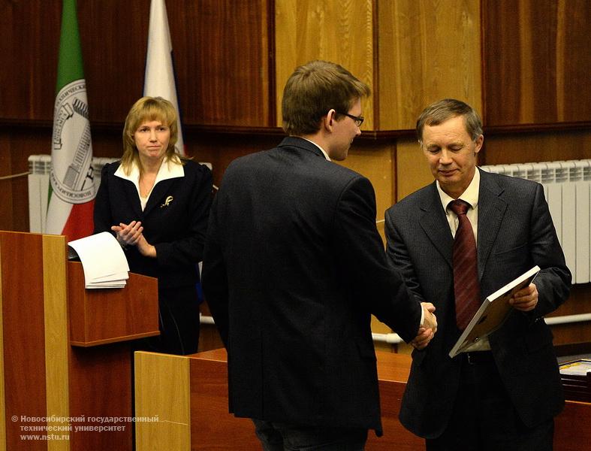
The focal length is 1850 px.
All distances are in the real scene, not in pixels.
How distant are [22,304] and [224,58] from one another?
293 centimetres

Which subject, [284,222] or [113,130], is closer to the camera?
[284,222]

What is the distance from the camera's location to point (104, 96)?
434 inches

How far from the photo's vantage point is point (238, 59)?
9992mm

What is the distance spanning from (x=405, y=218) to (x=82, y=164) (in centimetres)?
504

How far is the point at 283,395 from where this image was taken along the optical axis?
4573 mm

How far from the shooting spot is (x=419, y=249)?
507 cm

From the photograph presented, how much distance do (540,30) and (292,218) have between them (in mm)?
5613

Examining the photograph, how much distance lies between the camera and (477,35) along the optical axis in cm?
946

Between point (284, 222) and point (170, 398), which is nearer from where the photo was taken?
point (284, 222)

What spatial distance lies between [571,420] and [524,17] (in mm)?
4599

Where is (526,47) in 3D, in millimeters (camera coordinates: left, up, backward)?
(-1221, 937, -9788)

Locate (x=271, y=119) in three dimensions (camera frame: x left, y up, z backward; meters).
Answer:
(0.13, 0.56, -9.82)

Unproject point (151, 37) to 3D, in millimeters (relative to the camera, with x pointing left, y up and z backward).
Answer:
(760, 992, -9781)

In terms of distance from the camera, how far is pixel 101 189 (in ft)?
27.1

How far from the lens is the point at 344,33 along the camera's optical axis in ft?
29.9

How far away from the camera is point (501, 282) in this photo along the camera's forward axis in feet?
16.2

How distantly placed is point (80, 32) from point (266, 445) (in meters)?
6.56

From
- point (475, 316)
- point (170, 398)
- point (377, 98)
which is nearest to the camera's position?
point (475, 316)

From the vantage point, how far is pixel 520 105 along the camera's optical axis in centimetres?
984

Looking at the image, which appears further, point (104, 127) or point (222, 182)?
point (104, 127)

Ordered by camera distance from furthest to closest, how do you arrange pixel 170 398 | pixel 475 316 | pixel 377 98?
pixel 377 98, pixel 170 398, pixel 475 316

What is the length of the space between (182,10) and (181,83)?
15.9 inches
